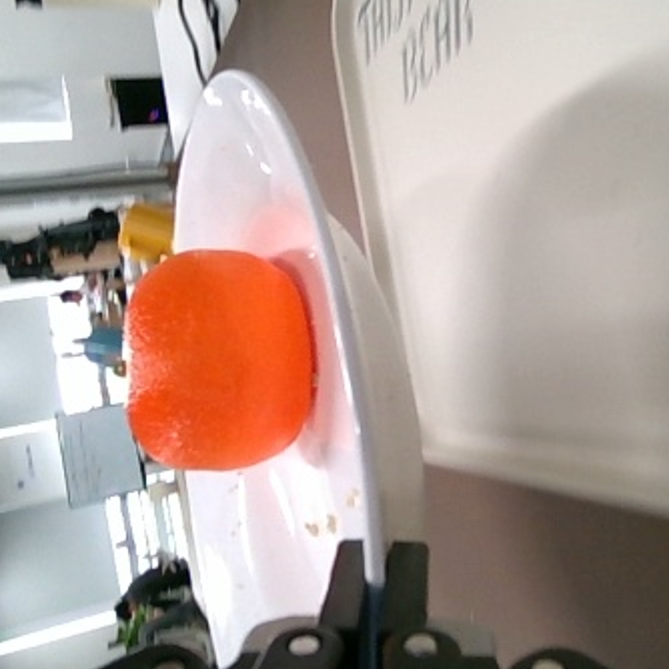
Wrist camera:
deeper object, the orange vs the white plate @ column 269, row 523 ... the white plate
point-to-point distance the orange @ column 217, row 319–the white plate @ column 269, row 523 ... 9.3 cm
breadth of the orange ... 5.0 cm
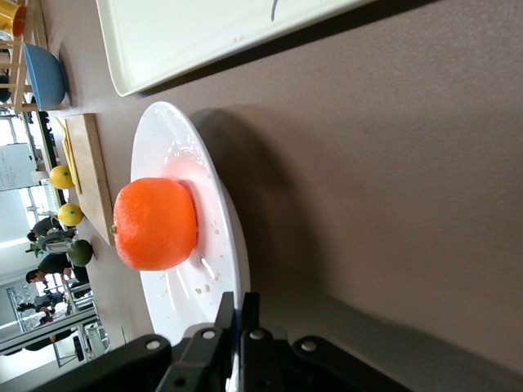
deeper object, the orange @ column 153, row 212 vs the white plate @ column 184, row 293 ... the white plate
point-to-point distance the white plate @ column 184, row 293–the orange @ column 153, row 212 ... 9.7 cm
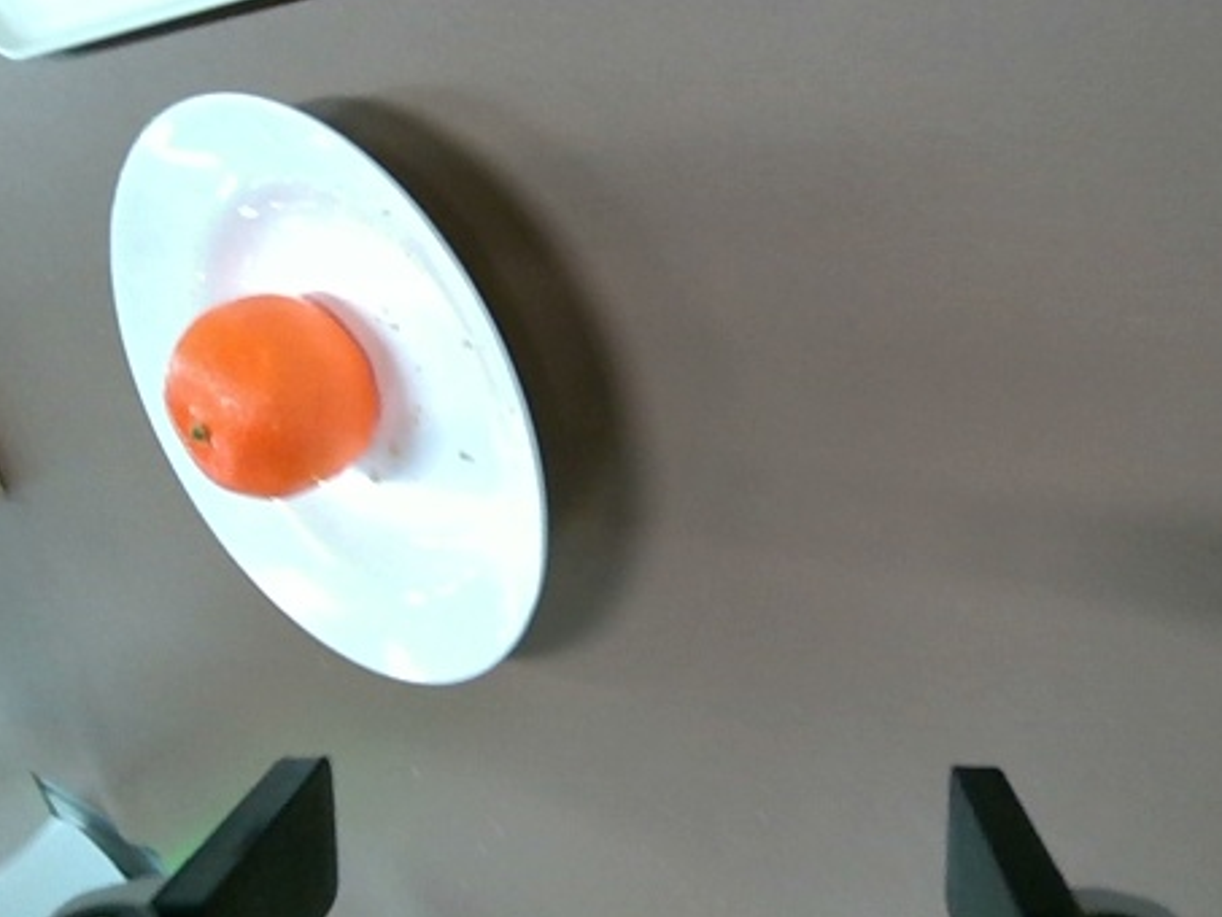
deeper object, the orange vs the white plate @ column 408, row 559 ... the white plate
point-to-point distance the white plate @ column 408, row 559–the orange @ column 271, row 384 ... 9.2 cm
